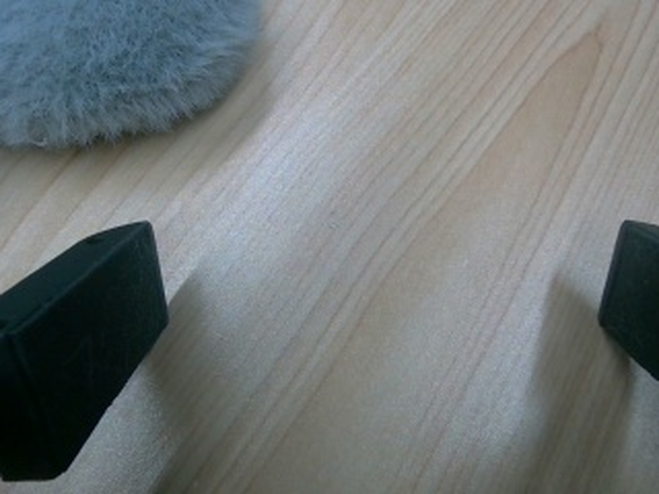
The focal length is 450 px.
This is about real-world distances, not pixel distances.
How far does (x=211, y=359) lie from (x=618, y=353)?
8.5 centimetres

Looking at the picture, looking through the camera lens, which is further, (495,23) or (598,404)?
(495,23)

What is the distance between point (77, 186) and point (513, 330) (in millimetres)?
106

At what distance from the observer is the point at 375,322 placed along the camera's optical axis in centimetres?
9.4

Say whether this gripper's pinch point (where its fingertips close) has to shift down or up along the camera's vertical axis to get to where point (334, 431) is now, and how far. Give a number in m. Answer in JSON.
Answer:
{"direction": "down", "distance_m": 0.034}

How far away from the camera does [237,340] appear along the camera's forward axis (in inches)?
3.70

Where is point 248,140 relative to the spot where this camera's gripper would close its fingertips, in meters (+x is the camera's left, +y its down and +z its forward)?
(0.036, -0.029, 0.002)

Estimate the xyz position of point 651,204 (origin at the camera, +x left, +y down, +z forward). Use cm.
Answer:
(-7.7, -1.0, 10.3)

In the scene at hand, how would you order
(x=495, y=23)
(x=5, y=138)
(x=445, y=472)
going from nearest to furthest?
(x=445, y=472) → (x=5, y=138) → (x=495, y=23)

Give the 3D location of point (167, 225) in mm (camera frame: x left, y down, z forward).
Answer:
(37, -5, 105)

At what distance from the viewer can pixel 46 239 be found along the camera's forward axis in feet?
0.343

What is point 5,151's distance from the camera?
114mm

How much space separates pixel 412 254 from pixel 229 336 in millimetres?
43

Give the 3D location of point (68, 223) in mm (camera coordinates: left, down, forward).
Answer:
(60, -5, 106)

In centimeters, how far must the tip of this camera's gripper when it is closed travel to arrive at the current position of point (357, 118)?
3.6

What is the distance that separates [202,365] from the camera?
3.64 inches

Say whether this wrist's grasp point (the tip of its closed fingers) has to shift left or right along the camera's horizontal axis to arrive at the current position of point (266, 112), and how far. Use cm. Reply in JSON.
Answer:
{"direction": "left", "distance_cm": 3.2}

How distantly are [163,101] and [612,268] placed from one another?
10.0cm

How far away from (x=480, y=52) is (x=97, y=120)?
0.099 metres

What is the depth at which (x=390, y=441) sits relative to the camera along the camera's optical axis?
0.281 ft

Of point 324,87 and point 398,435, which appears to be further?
point 324,87

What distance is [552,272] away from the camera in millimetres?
97

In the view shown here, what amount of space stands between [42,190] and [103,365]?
6.3 centimetres

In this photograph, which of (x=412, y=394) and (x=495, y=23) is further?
(x=495, y=23)

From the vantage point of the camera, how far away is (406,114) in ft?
0.376

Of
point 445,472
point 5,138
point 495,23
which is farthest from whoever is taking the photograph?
point 495,23

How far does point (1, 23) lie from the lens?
9.6 cm
